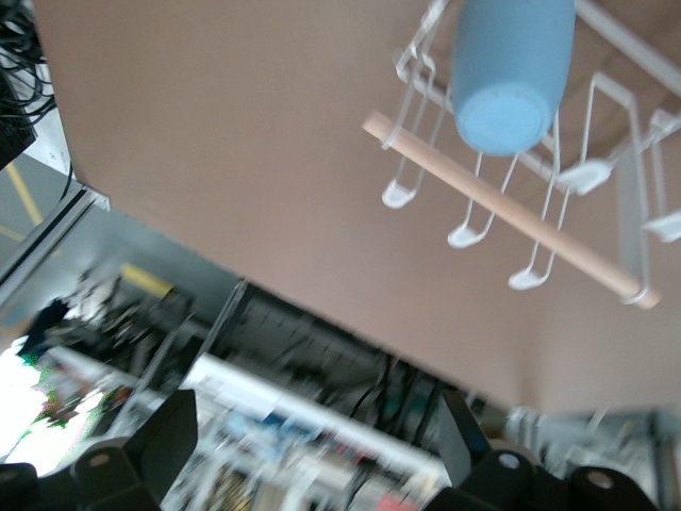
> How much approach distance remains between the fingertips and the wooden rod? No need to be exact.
About 0.10 meters.
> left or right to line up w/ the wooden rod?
Right, judging by the image.
